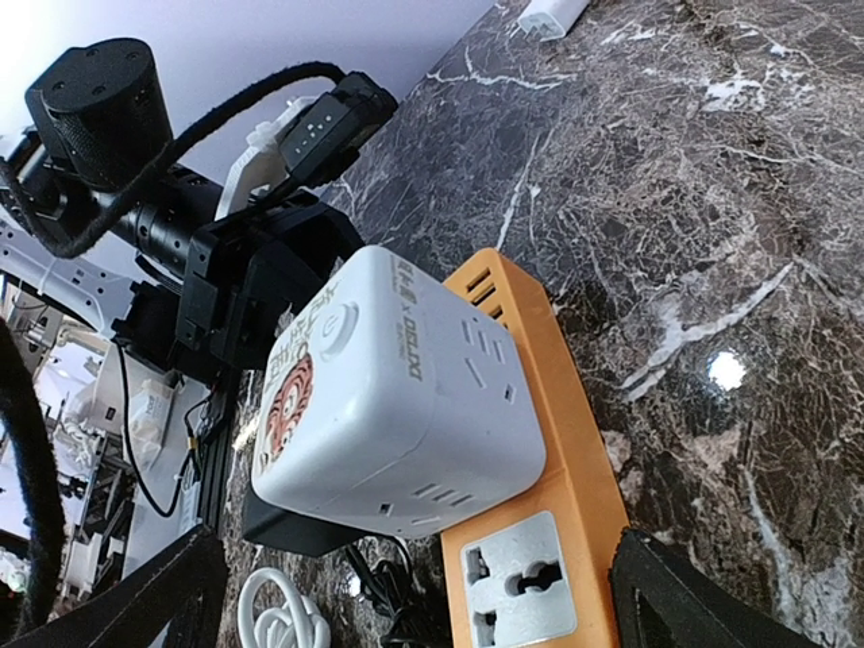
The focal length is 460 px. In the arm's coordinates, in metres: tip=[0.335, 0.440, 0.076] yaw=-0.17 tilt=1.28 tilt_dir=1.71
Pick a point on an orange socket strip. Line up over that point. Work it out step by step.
Orange socket strip: pixel (577, 486)
Going straight down, the gripper lands at: (508, 573)
Gap right in the image ~ 0.023 m
Gap up in the image ~ 0.018 m
Image right, in the arm's axes = (cos(yaw), sin(yaw)) = (cos(-0.17), sin(-0.17)) = (0.986, -0.169)
Image up, in the arm's axes = (-sin(yaw), cos(yaw)) = (0.169, 0.986)
Move = gap right * image right + gap up * image up = 0.023 * (0.986, -0.169) + 0.018 * (0.169, 0.986) = (0.026, 0.014) m
New position = tip + move = (0.335, 0.440) + (0.026, 0.014) = (0.361, 0.454) m
Distance to move = sqrt(0.026**2 + 0.014**2) = 0.030 m
Lined up already (within 0.02 m)? 0.030 >= 0.02, so no
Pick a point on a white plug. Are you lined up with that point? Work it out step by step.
White plug: pixel (547, 16)
Going straight down, the gripper lands at: (508, 573)
Gap right in the image ~ 0.092 m
Gap up in the image ~ 0.322 m
Image right, in the arm's axes = (cos(yaw), sin(yaw)) = (cos(-0.17), sin(-0.17)) = (0.986, -0.169)
Image up, in the arm's axes = (-sin(yaw), cos(yaw)) = (0.169, 0.986)
Move = gap right * image right + gap up * image up = 0.092 * (0.986, -0.169) + 0.322 * (0.169, 0.986) = (0.145, 0.302) m
New position = tip + move = (0.335, 0.440) + (0.145, 0.302) = (0.480, 0.742) m
Distance to move = sqrt(0.145**2 + 0.302**2) = 0.335 m
Lined up (within 0.02 m)? 0.335 >= 0.02, so no
